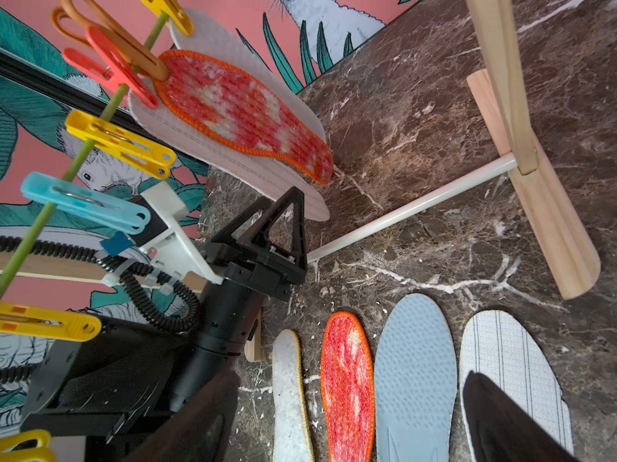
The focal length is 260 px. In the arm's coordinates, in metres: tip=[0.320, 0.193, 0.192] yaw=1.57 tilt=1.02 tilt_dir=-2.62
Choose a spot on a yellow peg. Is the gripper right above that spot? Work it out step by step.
Yellow peg: at (149, 156)
Where the gripper would land: (479, 362)
Offset right in the image ≈ -0.133 m
Offset up in the image ≈ 0.125 m
Image right, in the arm's axes = (cos(yaw), sin(yaw)) = (cos(1.57), sin(1.57)) = (0.001, 1.000)
Image up, in the arm's axes = (-sin(yaw), cos(yaw)) = (-1.000, 0.001)
Move = offset right * image right + offset up * image up = -0.133 * (0.001, 1.000) + 0.125 * (-1.000, 0.001) = (-0.125, -0.133) m
Goal = tip + move = (0.320, 0.193) + (-0.125, -0.133) = (0.195, 0.060) m
Length of the move = sqrt((-0.125)^2 + (-0.133)^2) = 0.183 m
Lined up (within 0.02 m)? 0.183 >= 0.02, so no
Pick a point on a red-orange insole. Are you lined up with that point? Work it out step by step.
Red-orange insole: at (347, 372)
Where the gripper would land: (479, 362)
Offset right in the image ≈ -0.143 m
Offset up in the image ≈ -0.016 m
Image right, in the arm's axes = (cos(yaw), sin(yaw)) = (cos(1.57), sin(1.57)) = (0.001, 1.000)
Image up, in the arm's axes = (-sin(yaw), cos(yaw)) = (-1.000, 0.001)
Move = offset right * image right + offset up * image up = -0.143 * (0.001, 1.000) + (-0.016) * (-1.000, 0.001) = (0.016, -0.143) m
Goal = tip + move = (0.320, 0.193) + (0.016, -0.143) = (0.336, 0.050) m
Length of the move = sqrt(0.016^2 + (-0.143)^2) = 0.144 m
Lined up (within 0.02 m)? 0.144 >= 0.02, so no
